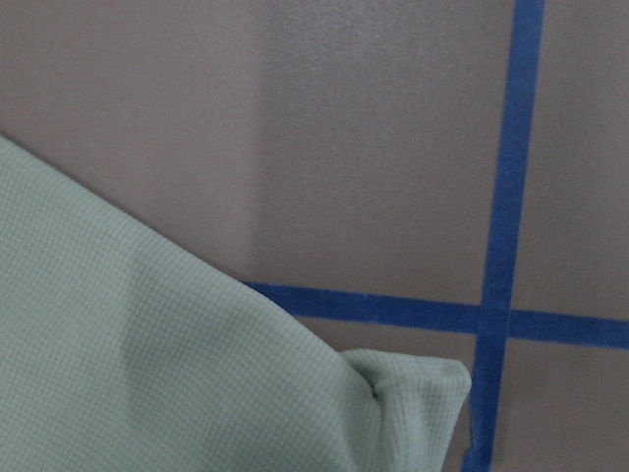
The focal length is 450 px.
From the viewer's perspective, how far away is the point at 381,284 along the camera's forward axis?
0.156m

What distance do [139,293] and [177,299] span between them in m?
0.013

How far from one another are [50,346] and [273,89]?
0.115m

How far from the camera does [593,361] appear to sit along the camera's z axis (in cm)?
15.5

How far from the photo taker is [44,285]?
0.507ft

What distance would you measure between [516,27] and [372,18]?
0.159 ft

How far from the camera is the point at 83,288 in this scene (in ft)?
0.503

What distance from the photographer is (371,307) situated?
15.5 cm

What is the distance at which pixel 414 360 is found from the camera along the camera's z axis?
144 mm

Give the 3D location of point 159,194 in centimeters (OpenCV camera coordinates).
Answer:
(-5.4, -1.4, 15.6)

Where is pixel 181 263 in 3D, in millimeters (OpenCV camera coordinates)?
(-45, 9, 151)

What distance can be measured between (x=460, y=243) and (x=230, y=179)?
0.267ft

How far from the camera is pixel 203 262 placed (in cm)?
15.3

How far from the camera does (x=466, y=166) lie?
0.507 ft

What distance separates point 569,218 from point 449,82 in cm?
6.2

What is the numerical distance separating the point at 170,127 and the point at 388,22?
0.082 m

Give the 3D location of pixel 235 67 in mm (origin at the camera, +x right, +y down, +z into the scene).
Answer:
(-27, -57, 155)

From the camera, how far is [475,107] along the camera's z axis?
0.154m
